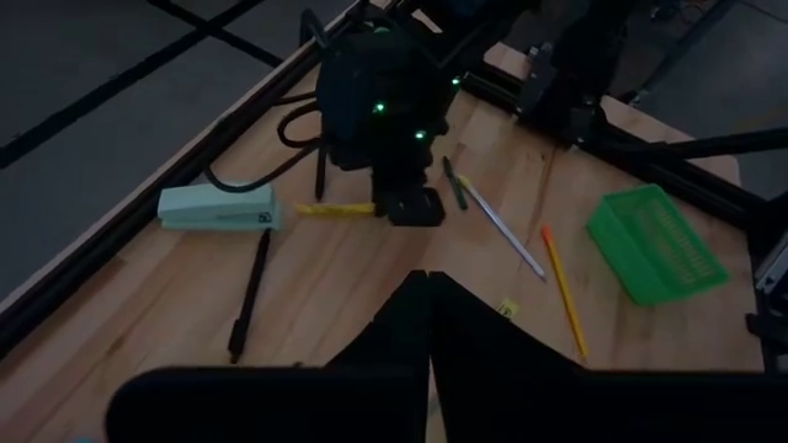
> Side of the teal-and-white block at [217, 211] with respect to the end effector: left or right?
Left
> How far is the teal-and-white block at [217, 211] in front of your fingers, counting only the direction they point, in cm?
28.8 cm
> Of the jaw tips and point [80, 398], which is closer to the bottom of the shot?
Point [80, 398]
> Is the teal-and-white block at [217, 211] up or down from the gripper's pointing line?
Down
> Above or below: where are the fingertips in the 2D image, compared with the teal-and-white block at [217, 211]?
Below
